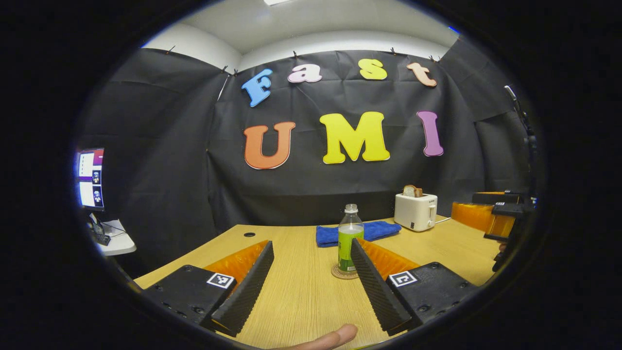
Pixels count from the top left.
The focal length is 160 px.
depth of the white toaster at (415,211)
Answer: Roughly 496 mm.
Quick one: depth of the round coaster at (339,274)?
Answer: Roughly 296 mm.
between the surface at (245,260) and the folded blue cloth at (376,231) which is further from camera
Answer: The folded blue cloth at (376,231).
